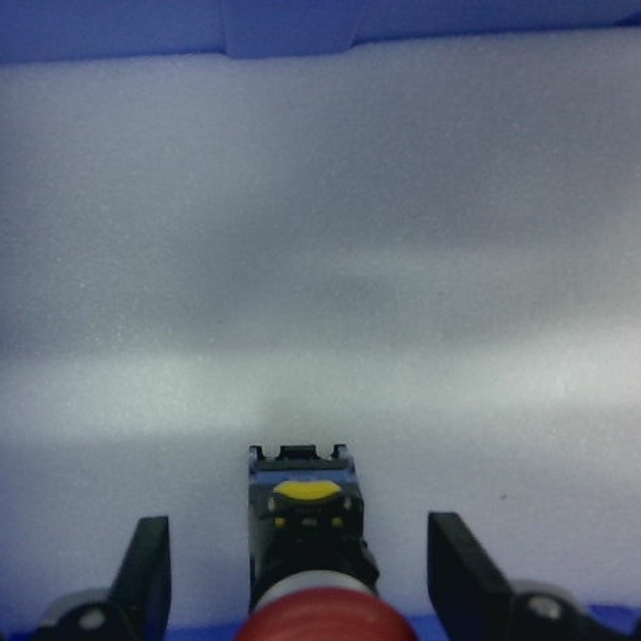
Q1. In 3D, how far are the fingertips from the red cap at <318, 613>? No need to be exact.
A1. approx 4 cm

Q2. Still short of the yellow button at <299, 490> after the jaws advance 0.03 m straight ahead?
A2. No.

